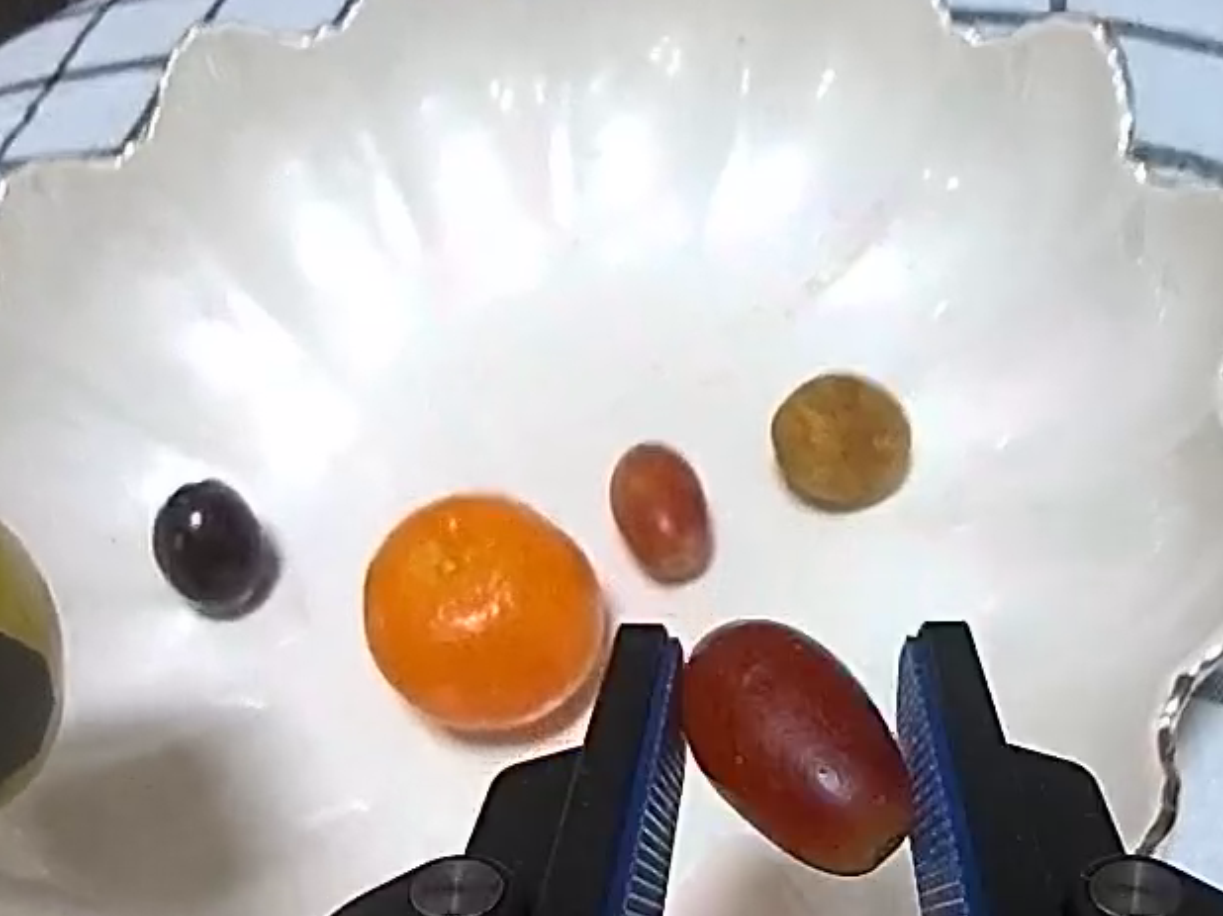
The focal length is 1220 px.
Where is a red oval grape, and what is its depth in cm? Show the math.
Pixel: (794, 744)
Edge pixels: (735, 809), (859, 684)
Size in pixels = √((859 − 735)² + (809 − 684)²) = 176 px
True size ≈ 1.7 cm
Depth = focal length × true size ÷ size in pixels = 1220 × 1.7 ÷ 176 = 11.8 cm
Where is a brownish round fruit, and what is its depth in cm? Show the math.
Pixel: (838, 438)
Edge pixels: (770, 443), (911, 443)
Size in pixels = 911 − 770 = 141 px
True size ≈ 2.8 cm
Depth = focal length × true size ÷ size in pixels = 1220 × 2.8 ÷ 141 = 24.2 cm
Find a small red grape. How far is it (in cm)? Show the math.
Pixel: (659, 507)
Edge pixels: (641, 444), (681, 585)
Size in pixels = √((681 − 641)² + (585 − 444)²) = 147 px
True size ≈ 2.9 cm
Depth = focal length × true size ÷ size in pixels = 1220 × 2.9 ÷ 147 = 24.1 cm
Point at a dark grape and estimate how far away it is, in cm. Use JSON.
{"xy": [214, 547], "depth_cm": 23.3}
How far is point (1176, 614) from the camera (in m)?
0.179
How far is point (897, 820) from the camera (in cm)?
10.8
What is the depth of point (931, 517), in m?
0.247
